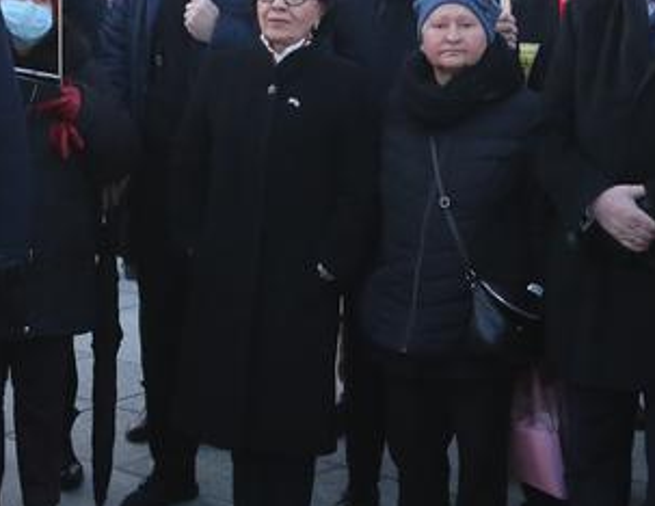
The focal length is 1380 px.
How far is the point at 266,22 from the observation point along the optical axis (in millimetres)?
3966

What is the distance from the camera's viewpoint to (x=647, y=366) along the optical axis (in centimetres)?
355

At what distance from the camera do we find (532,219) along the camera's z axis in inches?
153

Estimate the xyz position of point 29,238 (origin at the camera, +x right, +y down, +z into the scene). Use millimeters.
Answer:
(-827, -37, 3789)

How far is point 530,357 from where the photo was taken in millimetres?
3860

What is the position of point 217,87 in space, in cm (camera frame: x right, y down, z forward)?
(-33, -49, 408)

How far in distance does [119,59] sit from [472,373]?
1.78 m

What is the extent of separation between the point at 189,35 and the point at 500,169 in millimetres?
1334

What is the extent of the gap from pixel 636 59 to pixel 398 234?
80 centimetres

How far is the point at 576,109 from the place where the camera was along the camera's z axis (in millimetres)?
3693

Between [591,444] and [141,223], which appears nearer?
[591,444]

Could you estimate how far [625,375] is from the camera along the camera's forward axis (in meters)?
3.56

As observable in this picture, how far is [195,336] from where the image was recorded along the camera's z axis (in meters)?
4.12

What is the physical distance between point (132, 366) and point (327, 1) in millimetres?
3042

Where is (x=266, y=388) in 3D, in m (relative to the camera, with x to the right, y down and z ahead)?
(-0.18, 0.39, 4.01)

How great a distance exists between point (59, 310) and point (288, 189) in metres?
0.84

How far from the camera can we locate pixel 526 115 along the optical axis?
3842 millimetres

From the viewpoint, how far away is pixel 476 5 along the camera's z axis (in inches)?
148

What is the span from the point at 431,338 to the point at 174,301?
46.0 inches

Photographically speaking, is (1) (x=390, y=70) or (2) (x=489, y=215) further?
(1) (x=390, y=70)

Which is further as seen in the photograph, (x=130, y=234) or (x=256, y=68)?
(x=130, y=234)
